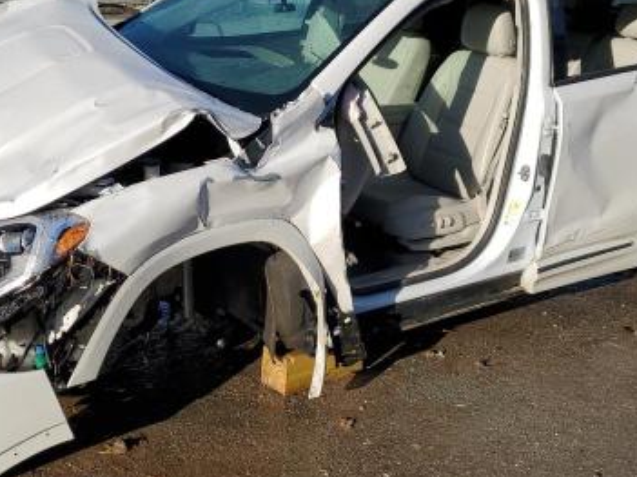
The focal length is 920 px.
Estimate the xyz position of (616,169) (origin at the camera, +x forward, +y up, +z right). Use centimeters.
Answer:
(456, 34, 146)

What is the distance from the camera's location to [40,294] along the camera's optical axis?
275cm

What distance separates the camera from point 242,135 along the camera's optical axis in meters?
3.10

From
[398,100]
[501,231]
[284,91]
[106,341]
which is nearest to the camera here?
[106,341]

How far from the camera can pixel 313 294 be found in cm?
340

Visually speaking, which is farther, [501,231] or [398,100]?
[398,100]

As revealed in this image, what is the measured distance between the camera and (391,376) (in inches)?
172

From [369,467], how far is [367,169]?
3.90 ft

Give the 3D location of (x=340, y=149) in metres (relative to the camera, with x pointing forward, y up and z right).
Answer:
(3.47, 0.34, 0.08)

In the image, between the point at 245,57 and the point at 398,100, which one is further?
the point at 398,100

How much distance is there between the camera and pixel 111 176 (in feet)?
9.65

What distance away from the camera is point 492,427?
4.01 meters

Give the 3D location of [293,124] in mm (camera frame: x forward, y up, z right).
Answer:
(3294, 410, -91)

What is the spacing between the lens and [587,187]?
443cm

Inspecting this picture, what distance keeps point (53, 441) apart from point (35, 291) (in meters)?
0.53

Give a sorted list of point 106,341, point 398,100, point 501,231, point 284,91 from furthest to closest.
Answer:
1. point 398,100
2. point 501,231
3. point 284,91
4. point 106,341

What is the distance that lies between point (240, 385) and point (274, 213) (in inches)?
46.9

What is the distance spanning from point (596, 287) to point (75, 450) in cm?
345

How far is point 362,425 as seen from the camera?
154 inches

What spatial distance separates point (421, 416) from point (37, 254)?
1986 mm

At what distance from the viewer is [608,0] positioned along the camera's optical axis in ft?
16.6

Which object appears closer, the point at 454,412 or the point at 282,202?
the point at 282,202

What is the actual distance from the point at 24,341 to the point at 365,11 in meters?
1.92
